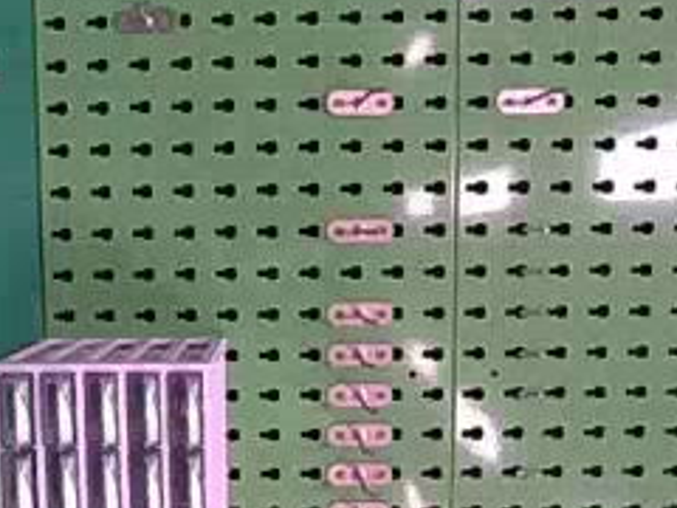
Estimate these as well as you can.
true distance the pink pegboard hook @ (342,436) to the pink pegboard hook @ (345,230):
25.3 centimeters
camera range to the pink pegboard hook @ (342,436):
74.9 centimeters
